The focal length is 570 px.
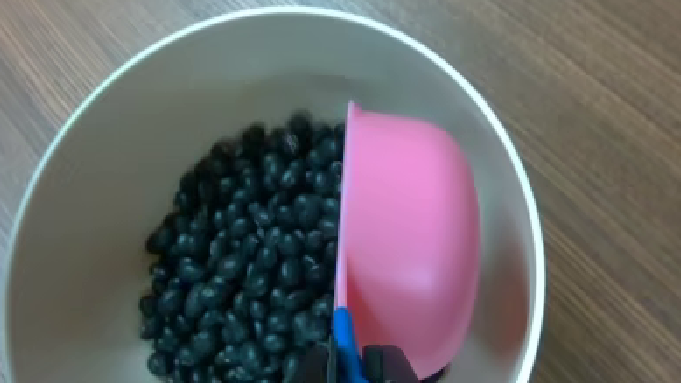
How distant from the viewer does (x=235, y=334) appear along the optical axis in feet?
0.68

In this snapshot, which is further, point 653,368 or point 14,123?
point 14,123

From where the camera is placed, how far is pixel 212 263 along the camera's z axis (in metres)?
0.22

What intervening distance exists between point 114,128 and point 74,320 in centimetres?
7.0

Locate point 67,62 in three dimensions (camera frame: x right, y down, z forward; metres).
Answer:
(-0.161, -0.077, 0.336)

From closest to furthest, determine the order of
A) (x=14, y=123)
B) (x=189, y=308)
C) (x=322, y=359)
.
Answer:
(x=322, y=359)
(x=189, y=308)
(x=14, y=123)

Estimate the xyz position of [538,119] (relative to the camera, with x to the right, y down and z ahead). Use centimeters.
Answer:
(9.3, -3.4, 26.2)

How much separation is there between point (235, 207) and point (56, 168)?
0.06 m

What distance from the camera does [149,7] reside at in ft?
1.09

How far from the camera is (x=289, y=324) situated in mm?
202

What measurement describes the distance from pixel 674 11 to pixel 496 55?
85 millimetres

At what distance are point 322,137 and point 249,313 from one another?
0.07m

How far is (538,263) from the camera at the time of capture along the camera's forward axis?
14.9cm

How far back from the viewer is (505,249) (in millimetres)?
173

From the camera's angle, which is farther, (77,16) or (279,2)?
(77,16)

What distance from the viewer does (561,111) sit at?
0.26 meters

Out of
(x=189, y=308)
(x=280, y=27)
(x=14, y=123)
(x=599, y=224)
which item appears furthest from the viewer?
(x=14, y=123)

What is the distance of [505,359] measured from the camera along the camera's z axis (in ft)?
0.53

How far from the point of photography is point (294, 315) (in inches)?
7.94

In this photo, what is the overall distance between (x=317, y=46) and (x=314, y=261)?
77 millimetres

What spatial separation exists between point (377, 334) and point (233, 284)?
0.10 metres

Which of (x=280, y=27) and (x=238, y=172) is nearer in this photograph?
(x=280, y=27)

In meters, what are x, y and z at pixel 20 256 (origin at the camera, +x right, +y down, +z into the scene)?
(-0.105, 0.021, 0.190)
